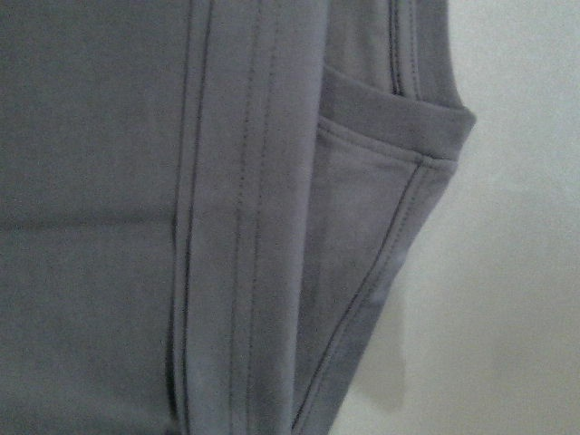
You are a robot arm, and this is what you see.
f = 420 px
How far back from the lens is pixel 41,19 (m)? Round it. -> 0.12 m.
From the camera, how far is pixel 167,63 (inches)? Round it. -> 5 in.
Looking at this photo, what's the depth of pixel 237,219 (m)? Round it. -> 0.14 m.
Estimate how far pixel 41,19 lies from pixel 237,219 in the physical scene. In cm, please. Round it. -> 8 cm.
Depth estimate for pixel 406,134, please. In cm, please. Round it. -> 15 cm.
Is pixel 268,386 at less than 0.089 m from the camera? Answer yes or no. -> No.
